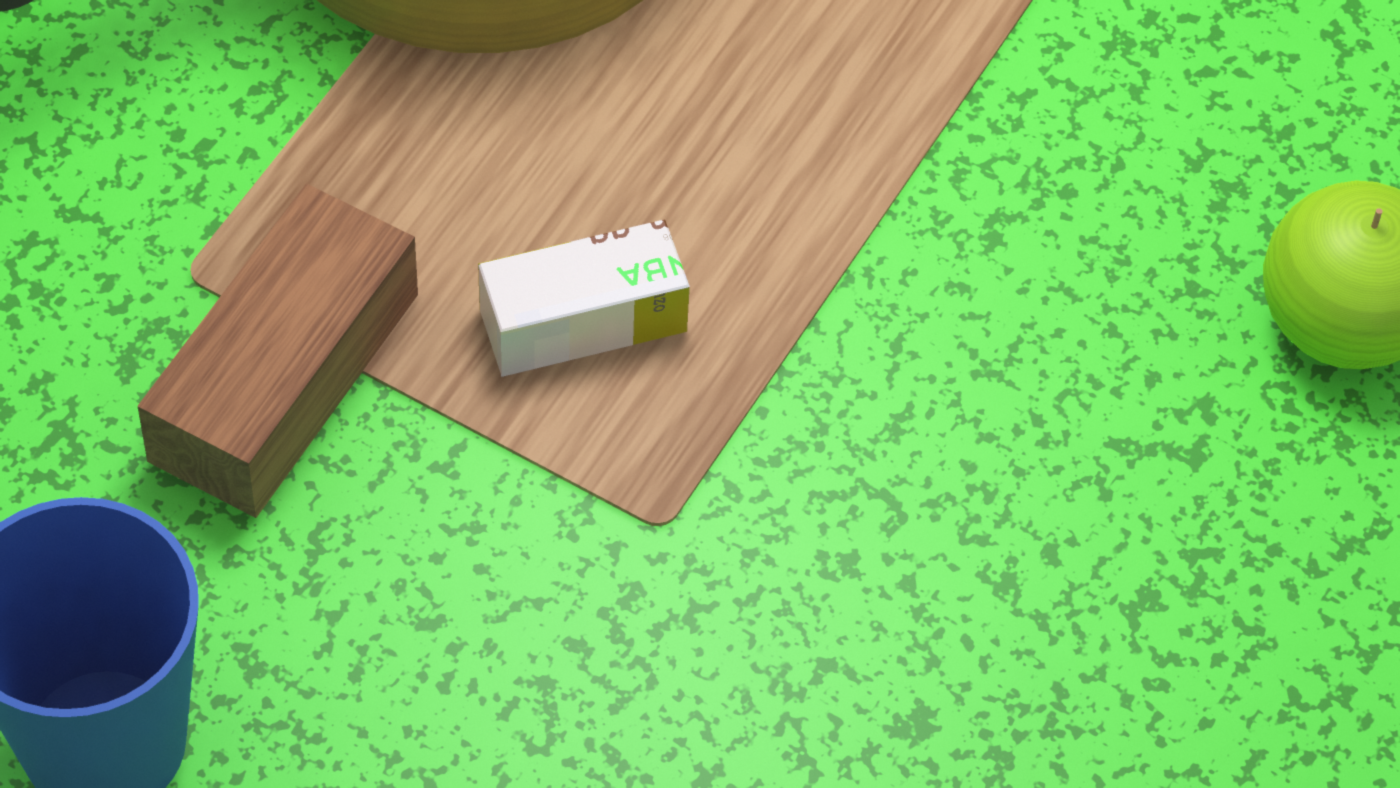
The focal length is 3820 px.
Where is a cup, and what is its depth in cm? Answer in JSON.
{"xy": [95, 644], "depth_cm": 139.0}
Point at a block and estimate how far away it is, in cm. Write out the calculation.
Location: (279, 350)
Edges: (183, 480), (374, 217)
Apparent size = sqrt((374 - 183)^2 + (480 - 217)^2) = 325 px
Real size: about 12.5 cm
Depth = focal length * real size / apparent size = 3820 * 12.5 / 325 = 146.9 cm
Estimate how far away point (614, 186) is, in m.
1.53
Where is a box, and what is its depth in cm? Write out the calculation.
Location: (583, 297)
Edges: (484, 321), (683, 273)
Apparent size = sqrt((683 - 484)^2 + (321 - 273)^2) = 205 px
Real size: about 7.9 cm
Depth = focal length * real size / apparent size = 3820 * 7.9 / 205 = 147.2 cm
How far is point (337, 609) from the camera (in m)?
1.43
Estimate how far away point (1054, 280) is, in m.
1.51
